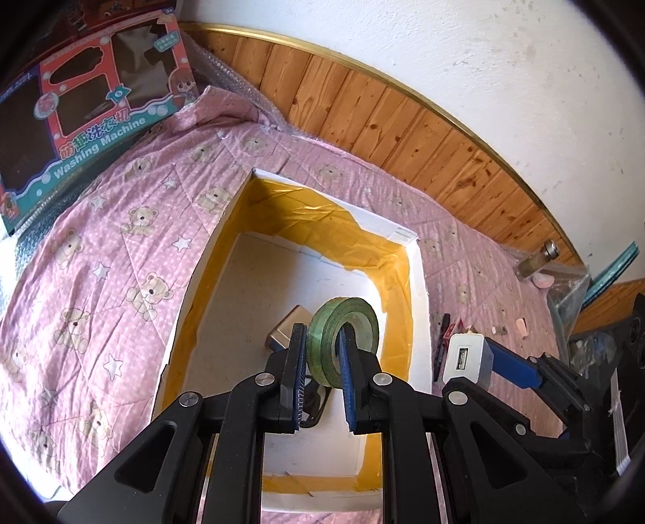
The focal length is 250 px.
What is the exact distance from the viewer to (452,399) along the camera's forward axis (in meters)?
0.063

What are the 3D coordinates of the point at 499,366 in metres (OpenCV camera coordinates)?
(0.120, 0.067, 0.125)

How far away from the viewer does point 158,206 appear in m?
0.317

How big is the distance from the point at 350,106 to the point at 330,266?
1.280 feet

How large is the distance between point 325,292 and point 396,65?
1.630ft

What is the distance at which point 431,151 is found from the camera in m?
0.530

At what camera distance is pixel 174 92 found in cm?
34.7

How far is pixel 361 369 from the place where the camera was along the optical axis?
0.085 metres

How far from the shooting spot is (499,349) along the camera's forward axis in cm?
12.8

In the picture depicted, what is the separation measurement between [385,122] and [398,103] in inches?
2.36

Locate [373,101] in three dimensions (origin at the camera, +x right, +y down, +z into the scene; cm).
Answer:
(12.1, -37.8, 46.7)

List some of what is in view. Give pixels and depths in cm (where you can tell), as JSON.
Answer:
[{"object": "green tape roll", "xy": [359, 312], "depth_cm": 12.6}, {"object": "greyish block", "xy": [288, 327]}, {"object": "white box", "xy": [417, 282], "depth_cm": 27.4}, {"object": "small bottle", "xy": [540, 258]}]

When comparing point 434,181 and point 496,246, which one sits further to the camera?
point 496,246

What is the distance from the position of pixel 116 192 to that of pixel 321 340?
16.09 inches

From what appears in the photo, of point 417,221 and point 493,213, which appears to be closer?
point 417,221

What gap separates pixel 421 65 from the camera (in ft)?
1.215

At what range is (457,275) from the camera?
0.501 m

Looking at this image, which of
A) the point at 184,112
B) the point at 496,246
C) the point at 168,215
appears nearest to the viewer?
the point at 168,215
